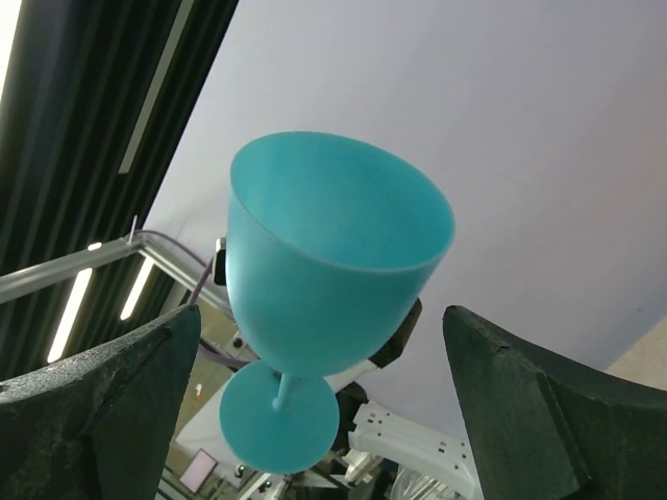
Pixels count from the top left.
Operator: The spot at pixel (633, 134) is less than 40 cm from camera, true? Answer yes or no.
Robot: No.
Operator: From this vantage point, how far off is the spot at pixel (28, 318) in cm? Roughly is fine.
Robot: ~241 cm.
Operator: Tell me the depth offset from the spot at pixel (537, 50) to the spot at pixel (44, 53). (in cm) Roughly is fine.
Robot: ~101 cm.
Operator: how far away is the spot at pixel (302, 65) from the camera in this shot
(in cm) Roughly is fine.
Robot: ~76 cm.
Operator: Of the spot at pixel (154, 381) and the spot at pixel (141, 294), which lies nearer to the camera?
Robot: The spot at pixel (154, 381).
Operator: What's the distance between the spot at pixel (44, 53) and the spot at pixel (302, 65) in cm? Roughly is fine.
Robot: ~153 cm.
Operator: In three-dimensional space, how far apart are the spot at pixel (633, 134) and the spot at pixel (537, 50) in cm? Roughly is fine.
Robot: ~21 cm.
